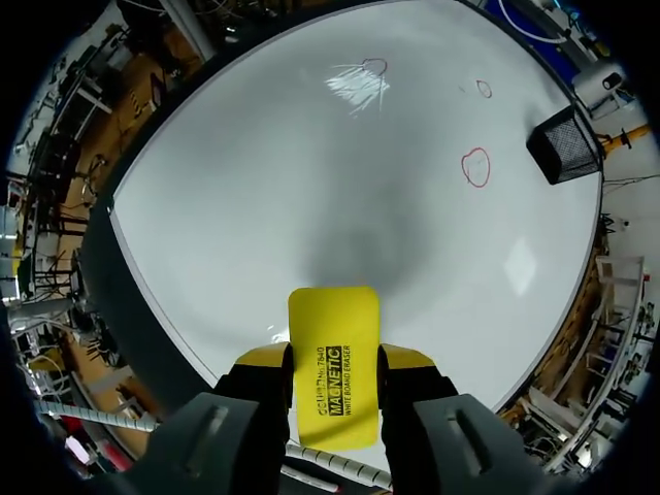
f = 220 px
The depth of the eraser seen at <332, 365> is 9.8 centimetres.
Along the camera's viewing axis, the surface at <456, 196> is 17.7 centimetres out.
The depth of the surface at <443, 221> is 17.7 centimetres.
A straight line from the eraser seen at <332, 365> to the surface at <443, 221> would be 15.2 centimetres long.
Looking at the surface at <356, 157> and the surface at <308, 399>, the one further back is the surface at <356, 157>.
